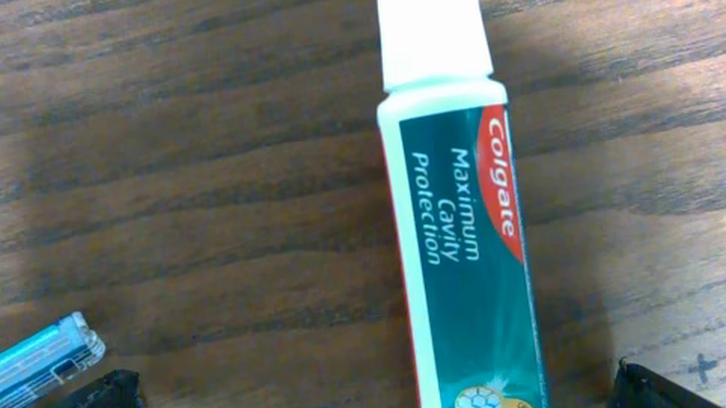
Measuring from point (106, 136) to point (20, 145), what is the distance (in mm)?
17

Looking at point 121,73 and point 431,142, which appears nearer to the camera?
point 431,142

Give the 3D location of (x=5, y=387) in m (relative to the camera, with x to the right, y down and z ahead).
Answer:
(-0.065, 0.033, 0.086)

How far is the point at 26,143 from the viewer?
97 millimetres

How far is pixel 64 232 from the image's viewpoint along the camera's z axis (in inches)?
3.82

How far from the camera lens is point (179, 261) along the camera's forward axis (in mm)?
97

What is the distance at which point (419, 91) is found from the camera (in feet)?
0.246

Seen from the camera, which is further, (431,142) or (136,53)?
(136,53)

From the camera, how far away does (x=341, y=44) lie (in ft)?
0.313

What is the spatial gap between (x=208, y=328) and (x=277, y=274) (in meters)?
0.018

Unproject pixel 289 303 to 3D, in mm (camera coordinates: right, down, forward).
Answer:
(-15, 20, 97)

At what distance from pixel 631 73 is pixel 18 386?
0.423 ft

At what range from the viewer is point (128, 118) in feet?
0.316

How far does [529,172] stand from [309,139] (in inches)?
1.71

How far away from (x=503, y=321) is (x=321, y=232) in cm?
3.9

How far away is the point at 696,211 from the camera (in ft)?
0.314

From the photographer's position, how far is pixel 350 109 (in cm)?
9.6

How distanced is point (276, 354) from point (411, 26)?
6.6 centimetres

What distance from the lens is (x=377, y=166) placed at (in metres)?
0.096

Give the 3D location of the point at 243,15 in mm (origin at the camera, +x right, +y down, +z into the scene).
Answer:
(-23, -36, 95)
